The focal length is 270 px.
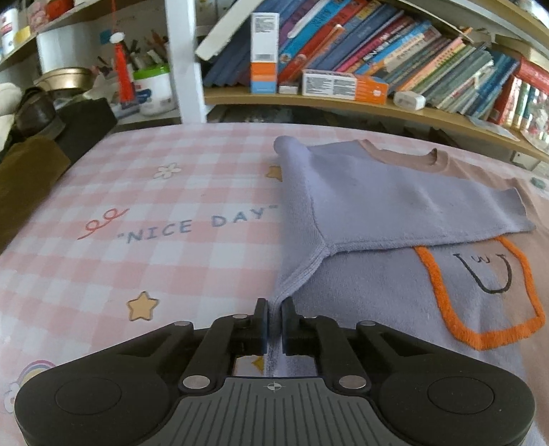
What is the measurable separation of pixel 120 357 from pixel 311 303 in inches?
4.76

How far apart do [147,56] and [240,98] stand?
28.8 centimetres

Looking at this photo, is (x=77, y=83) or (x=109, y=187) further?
(x=77, y=83)

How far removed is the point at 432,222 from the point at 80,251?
333 mm

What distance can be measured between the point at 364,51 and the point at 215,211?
0.388 meters

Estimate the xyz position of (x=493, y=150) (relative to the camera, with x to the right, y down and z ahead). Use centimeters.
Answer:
(56.6, -20.1, 49.9)

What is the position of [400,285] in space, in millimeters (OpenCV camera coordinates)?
(89, 44, 170)

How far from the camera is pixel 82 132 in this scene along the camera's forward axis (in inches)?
14.63

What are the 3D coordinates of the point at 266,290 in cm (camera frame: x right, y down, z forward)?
(-0.6, 4.7, 18.2)

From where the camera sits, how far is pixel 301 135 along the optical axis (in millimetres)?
374

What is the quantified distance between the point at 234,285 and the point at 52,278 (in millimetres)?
181

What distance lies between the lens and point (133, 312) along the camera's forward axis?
0.166m

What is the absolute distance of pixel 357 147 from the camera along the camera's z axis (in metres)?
0.322

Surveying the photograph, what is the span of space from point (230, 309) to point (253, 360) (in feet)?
0.142

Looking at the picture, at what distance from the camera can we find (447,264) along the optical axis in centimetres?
18.2

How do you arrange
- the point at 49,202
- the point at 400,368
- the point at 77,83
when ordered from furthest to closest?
the point at 77,83
the point at 49,202
the point at 400,368

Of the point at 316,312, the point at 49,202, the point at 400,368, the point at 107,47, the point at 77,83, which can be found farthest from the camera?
the point at 107,47

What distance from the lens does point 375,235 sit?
198 mm

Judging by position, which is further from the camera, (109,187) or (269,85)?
(269,85)

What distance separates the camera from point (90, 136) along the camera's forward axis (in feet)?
1.280

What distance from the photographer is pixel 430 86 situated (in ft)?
1.320

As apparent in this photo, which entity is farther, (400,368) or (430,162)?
(430,162)

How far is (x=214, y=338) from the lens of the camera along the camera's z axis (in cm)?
7.9
